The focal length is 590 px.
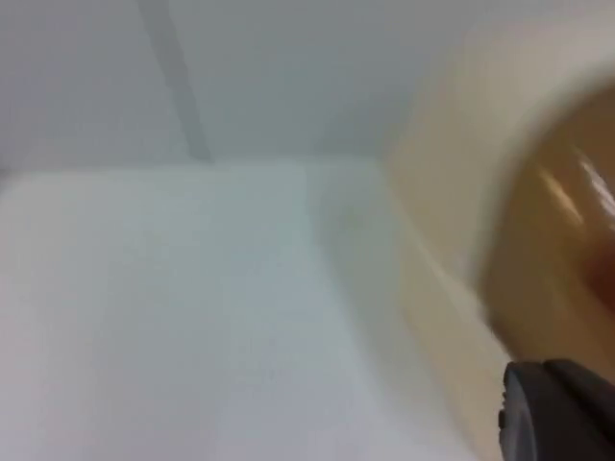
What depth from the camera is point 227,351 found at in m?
0.469

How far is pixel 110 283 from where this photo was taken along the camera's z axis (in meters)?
0.515

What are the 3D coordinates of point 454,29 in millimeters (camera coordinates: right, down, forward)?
(125, -186, 521)

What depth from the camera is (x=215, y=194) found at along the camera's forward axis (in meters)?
0.582

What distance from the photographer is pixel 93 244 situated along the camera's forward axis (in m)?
0.544

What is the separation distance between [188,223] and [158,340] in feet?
0.416

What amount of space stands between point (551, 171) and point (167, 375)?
31.3cm

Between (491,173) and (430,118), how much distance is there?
6.7 cm

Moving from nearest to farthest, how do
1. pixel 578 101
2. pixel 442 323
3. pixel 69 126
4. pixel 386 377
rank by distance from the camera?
pixel 578 101 → pixel 442 323 → pixel 386 377 → pixel 69 126

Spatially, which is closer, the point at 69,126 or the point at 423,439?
the point at 423,439

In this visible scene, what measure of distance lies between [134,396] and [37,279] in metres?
0.153

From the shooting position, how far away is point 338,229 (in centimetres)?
54.9

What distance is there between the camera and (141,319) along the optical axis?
491 millimetres

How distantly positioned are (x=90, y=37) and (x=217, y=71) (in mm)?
107

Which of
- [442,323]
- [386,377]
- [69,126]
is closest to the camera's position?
[442,323]

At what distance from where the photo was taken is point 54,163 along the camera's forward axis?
0.601m

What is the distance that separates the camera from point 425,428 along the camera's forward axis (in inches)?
16.77

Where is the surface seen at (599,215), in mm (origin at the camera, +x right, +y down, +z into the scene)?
(147, -13, 304)

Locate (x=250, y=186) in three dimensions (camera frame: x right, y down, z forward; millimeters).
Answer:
(-61, -54, 587)

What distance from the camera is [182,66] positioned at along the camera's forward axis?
0.523 meters

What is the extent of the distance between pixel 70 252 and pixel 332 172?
10.19 inches

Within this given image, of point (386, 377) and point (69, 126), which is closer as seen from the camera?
point (386, 377)

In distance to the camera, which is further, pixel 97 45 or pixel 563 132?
pixel 97 45
